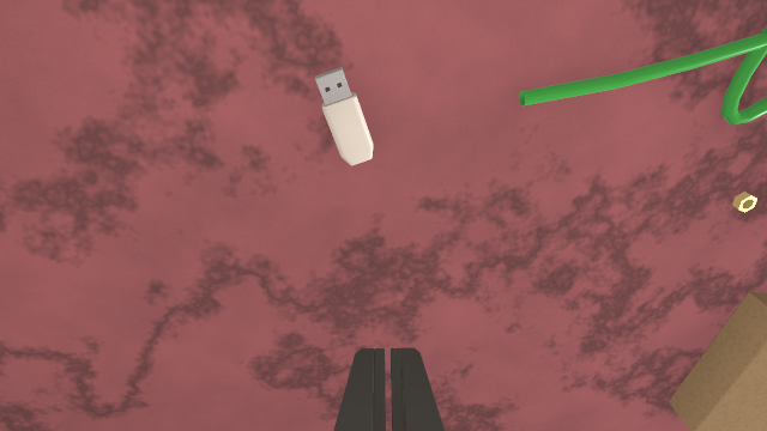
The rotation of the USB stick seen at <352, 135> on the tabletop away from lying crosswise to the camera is 73 deg.
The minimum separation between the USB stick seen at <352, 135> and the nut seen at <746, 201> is 21 centimeters.
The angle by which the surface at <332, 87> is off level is 0 deg.
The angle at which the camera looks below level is 58 deg.
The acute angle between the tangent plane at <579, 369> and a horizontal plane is 0 deg.
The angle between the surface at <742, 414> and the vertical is 90 deg.
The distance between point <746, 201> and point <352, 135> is 23 centimeters.
